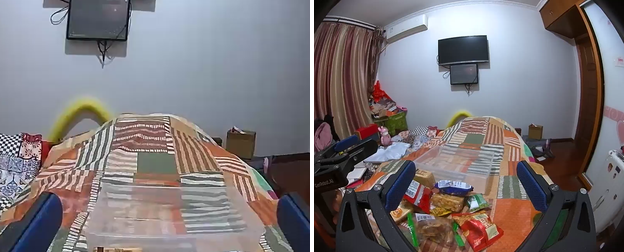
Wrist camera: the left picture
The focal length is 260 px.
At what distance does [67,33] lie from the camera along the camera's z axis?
150.8 centimetres

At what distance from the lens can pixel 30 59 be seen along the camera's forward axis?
1.563m

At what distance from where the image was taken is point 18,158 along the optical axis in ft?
3.353

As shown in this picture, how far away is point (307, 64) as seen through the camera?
6.663ft

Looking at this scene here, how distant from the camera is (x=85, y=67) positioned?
1664 millimetres

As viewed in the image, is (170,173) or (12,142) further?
(12,142)

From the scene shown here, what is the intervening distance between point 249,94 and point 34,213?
208.1cm

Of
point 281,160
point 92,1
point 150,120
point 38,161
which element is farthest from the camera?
point 281,160

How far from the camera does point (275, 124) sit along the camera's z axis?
2.127 metres

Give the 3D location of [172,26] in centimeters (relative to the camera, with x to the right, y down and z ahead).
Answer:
(12.0, -69.6, 170.4)

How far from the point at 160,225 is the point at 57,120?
1.433 meters

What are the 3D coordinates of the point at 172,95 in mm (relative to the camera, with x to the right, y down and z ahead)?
(126, -221, 1851)

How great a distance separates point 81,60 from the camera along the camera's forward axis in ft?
5.402

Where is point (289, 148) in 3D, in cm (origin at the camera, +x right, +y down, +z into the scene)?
(129.6, 22.6, 225.5)

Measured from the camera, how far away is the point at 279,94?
2.050m

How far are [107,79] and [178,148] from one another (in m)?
1.071

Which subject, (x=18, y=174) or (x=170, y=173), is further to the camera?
(x=18, y=174)

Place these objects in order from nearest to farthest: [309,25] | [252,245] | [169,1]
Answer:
[252,245] < [169,1] < [309,25]

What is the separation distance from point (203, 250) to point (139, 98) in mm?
1524

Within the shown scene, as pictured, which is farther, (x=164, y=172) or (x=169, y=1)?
(x=169, y=1)

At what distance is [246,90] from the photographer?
196.9 cm

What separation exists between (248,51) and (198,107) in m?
0.601

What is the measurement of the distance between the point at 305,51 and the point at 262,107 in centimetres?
69.4
